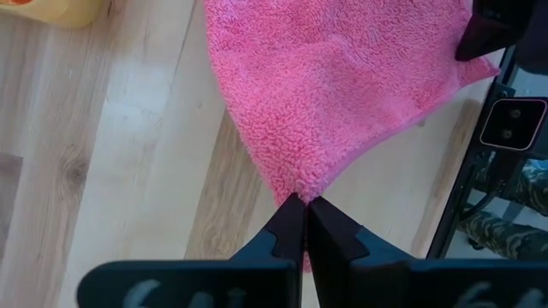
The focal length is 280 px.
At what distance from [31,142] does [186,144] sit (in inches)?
4.35

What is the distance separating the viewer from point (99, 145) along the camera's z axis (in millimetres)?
211

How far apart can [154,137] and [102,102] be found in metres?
0.045

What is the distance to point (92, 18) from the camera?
19.3 centimetres

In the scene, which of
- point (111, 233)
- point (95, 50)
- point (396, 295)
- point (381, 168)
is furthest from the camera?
point (381, 168)

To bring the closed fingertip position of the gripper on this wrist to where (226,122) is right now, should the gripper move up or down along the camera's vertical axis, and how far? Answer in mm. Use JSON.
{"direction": "up", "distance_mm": 47}

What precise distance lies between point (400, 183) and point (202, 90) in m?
0.196

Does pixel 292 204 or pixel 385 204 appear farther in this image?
pixel 385 204

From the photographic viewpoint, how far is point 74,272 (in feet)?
0.733

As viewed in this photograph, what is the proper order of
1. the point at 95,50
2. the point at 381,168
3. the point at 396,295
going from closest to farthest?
the point at 396,295
the point at 95,50
the point at 381,168

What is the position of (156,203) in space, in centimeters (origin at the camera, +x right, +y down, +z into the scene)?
(-9.8, 3.8, 22.5)

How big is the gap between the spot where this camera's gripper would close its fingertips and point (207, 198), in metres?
0.141

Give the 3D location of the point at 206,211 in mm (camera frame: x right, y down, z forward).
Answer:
(-59, 46, 234)

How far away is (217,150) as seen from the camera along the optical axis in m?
0.227

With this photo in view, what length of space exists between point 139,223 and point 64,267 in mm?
69

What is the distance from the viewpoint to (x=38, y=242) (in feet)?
0.705

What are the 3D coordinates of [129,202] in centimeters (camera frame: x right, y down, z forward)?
(-11.8, 3.6, 22.2)

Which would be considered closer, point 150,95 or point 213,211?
point 150,95

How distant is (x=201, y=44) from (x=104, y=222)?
0.160m

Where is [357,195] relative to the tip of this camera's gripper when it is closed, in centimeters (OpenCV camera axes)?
(6.4, 1.6, 14.5)

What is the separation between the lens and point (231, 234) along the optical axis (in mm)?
241

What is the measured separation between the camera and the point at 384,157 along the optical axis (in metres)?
0.253

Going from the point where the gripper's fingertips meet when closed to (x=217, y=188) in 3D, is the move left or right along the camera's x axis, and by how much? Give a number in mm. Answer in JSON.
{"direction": "left", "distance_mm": 59}

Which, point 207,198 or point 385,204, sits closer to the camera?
point 207,198

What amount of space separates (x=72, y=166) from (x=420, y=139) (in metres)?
0.295

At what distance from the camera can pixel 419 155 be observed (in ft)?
0.850

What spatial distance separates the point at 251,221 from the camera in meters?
0.242
